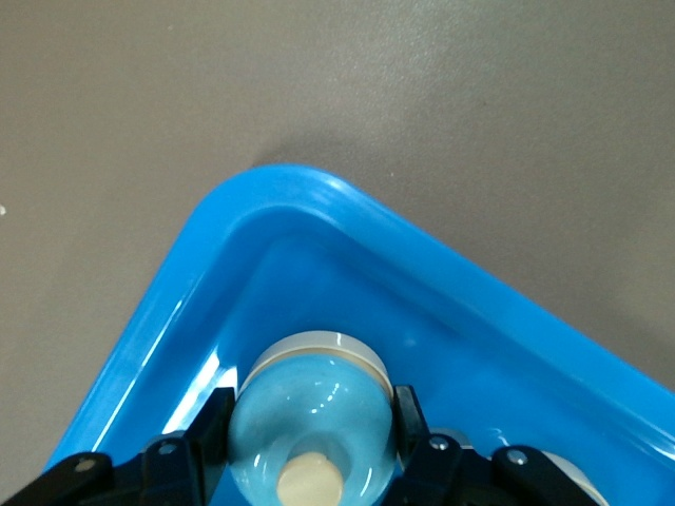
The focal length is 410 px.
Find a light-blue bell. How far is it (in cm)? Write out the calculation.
Location: (316, 395)
Endpoints: (231, 418), (392, 418)
Size in pixels = 392 - 231 = 161 px
Real size: about 5.3 cm
Distance from the camera = focal length * real size / size in pixels = 410 * 5.3 / 161 = 13.5 cm
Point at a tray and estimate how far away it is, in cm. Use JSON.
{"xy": [179, 306], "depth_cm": 12.9}
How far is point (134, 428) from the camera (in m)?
0.145
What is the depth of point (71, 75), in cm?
15.3
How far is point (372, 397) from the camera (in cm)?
13.2
